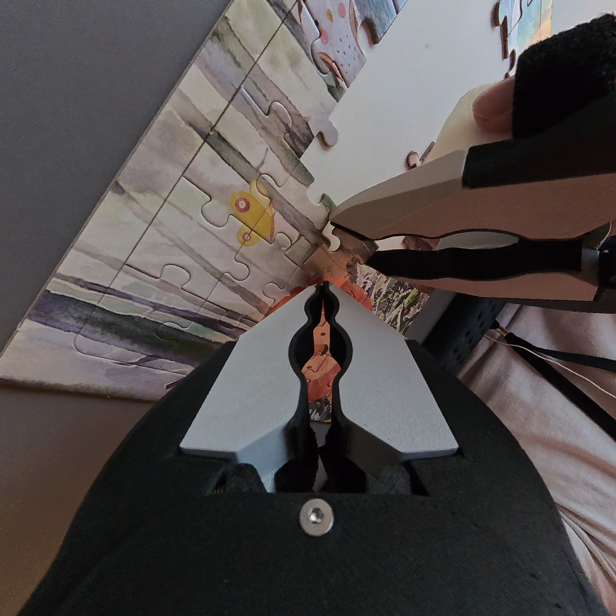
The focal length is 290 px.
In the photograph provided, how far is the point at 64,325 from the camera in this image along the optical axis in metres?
0.10

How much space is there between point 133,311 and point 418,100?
16.0 centimetres

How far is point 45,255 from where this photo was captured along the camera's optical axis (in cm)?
8.8

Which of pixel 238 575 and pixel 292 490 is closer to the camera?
pixel 238 575

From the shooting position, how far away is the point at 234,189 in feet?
0.36

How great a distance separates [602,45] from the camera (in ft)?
0.22

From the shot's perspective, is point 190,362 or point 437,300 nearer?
point 190,362

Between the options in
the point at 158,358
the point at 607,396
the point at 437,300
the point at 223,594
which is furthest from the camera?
the point at 607,396

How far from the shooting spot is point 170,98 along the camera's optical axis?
0.09m

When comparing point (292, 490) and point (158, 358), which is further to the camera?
point (292, 490)

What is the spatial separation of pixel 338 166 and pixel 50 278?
0.11m

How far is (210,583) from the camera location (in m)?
0.04

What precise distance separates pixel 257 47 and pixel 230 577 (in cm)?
13.3

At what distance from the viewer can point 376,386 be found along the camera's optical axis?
3.08 inches

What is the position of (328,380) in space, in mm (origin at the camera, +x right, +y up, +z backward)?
(16, -52, -206)

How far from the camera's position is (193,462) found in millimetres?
64

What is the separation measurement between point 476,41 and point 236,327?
190 mm

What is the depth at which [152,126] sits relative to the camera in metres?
0.09

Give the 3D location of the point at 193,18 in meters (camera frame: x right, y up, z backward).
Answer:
(-0.031, 0.079, -0.084)

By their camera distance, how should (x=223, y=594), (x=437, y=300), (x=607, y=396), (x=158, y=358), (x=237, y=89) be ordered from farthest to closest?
(x=607, y=396) > (x=437, y=300) > (x=158, y=358) > (x=237, y=89) > (x=223, y=594)

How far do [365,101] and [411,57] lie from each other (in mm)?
32

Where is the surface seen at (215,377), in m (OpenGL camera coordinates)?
(-0.025, -0.020, -0.084)

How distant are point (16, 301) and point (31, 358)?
0.02 metres
